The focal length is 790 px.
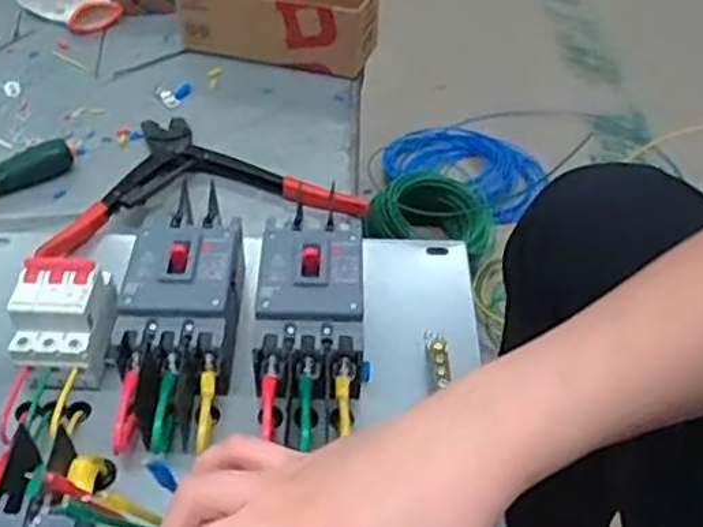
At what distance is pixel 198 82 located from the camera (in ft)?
3.018

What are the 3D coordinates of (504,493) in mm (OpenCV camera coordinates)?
(66, 99, 343)

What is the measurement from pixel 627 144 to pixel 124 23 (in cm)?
106.4

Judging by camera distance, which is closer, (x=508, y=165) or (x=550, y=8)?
(x=508, y=165)

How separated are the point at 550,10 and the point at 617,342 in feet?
6.543

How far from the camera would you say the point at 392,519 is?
1.082 ft

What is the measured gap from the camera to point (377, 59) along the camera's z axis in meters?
1.727

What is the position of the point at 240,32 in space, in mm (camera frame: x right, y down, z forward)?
(-130, -271, 923)

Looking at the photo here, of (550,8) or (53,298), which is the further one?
(550,8)

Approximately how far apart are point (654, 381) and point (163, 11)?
0.863 meters

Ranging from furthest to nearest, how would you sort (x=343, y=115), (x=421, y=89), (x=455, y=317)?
(x=421, y=89), (x=343, y=115), (x=455, y=317)

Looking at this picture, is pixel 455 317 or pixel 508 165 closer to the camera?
pixel 455 317

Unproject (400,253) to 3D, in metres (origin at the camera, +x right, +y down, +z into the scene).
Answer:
(0.042, -0.009, 0.680)

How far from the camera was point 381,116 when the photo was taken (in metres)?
1.785

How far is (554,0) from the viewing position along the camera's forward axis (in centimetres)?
221.2

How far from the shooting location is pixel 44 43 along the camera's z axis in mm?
986

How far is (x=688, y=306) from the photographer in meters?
0.385

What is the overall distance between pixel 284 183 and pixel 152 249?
208mm

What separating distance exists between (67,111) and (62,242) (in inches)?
10.24

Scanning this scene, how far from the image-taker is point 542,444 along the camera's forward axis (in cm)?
35.1

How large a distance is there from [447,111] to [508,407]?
1.519m

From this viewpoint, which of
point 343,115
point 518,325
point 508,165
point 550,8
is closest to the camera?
point 518,325

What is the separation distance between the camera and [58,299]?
0.530 metres
